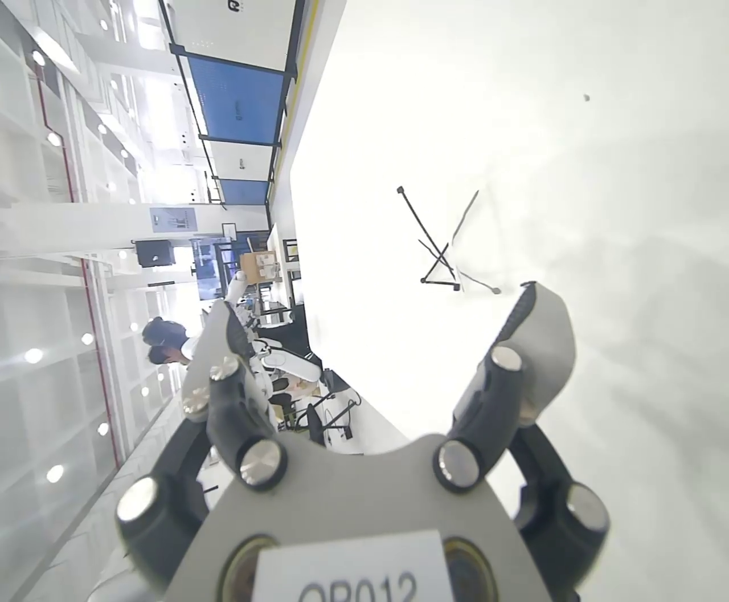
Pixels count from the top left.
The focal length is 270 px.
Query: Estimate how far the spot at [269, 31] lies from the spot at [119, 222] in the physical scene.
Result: About 4.16 metres.
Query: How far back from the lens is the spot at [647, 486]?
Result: About 0.12 metres.
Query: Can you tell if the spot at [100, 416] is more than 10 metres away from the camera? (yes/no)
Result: No.
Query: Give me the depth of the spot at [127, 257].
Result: About 4.93 metres.
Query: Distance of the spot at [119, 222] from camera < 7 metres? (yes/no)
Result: Yes.
